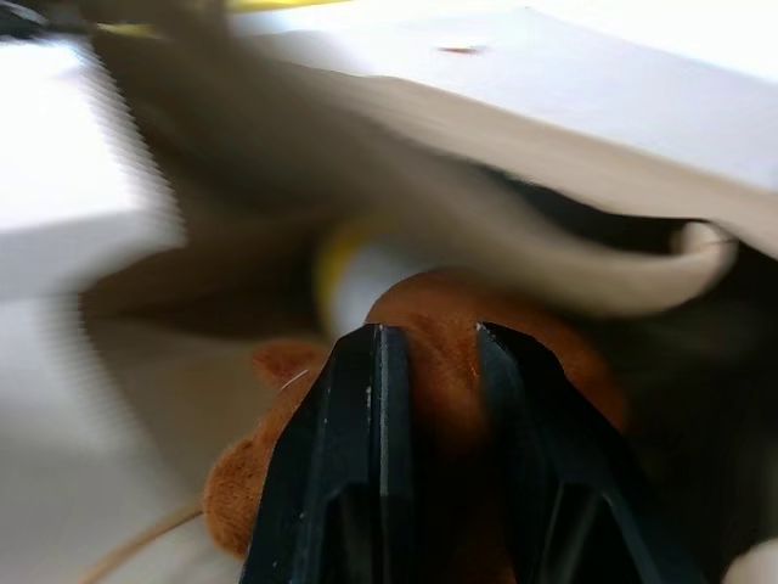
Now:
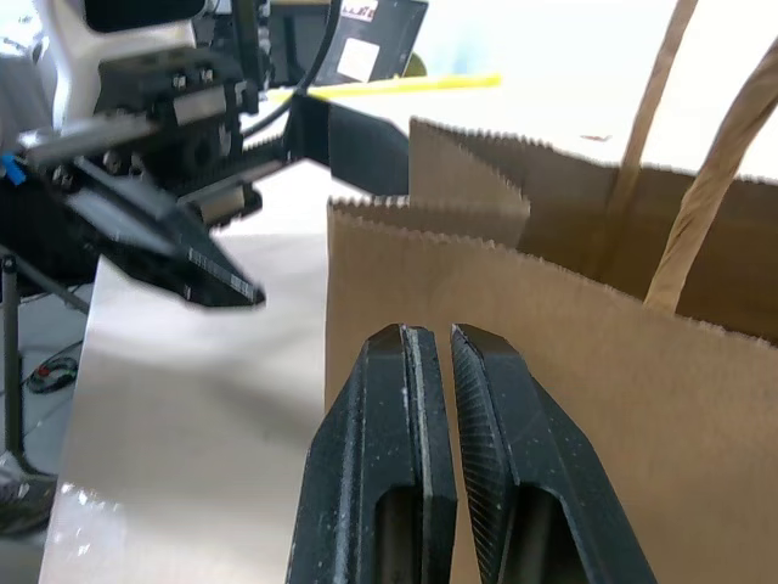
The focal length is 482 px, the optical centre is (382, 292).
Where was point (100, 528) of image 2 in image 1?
out of view
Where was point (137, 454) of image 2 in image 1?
out of view
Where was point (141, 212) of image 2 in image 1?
out of view
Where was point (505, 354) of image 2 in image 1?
on the gripper
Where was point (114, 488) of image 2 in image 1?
out of view
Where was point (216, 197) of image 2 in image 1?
out of view
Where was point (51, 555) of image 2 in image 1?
out of view
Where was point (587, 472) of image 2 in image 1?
on the gripper
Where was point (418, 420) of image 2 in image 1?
on the gripper
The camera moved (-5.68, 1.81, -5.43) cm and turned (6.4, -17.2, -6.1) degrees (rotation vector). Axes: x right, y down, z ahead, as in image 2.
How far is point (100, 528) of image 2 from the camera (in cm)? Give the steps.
Match in image 1: out of view, so can't triangulate
Estimated depth ≈ 18.1 cm
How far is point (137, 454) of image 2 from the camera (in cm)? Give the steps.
Match in image 1: out of view, so can't triangulate
Estimated depth ≈ 20.7 cm
